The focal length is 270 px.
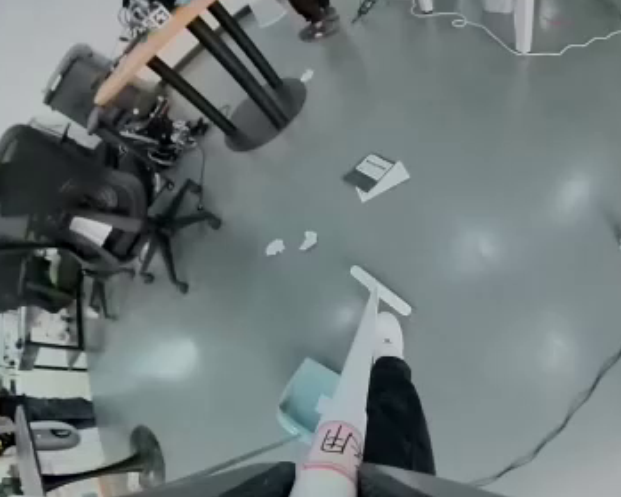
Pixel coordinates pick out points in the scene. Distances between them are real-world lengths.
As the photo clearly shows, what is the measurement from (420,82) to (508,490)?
5.744ft

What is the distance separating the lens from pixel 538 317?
679 mm

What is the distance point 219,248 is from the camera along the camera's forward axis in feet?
4.789

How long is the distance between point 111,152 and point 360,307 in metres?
2.342

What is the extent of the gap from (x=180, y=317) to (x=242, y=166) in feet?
3.167

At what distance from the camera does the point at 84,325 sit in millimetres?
2194

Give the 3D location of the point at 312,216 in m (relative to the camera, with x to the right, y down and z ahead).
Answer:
(0.008, -0.145, 1.232)

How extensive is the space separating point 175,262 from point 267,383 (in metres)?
1.040

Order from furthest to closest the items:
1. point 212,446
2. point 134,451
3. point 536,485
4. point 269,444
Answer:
point 134,451 → point 212,446 → point 269,444 → point 536,485

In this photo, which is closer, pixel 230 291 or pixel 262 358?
pixel 262 358

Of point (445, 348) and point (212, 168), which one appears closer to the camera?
point (445, 348)

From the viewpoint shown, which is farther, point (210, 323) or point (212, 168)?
point (212, 168)

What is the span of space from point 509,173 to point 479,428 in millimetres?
921

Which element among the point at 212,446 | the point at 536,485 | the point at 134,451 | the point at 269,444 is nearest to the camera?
the point at 536,485

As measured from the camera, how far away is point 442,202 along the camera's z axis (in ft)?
3.216

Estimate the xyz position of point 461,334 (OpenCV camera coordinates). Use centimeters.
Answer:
(50.1, 25.9, 77.3)

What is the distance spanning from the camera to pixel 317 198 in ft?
4.130

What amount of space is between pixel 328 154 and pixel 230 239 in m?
0.664

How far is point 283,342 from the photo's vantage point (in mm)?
1059

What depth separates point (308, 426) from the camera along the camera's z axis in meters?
0.759

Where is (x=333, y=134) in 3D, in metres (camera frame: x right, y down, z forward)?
(0.113, -0.581, 1.374)

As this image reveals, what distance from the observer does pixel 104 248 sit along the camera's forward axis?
108.9 cm

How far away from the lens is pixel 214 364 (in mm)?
1194
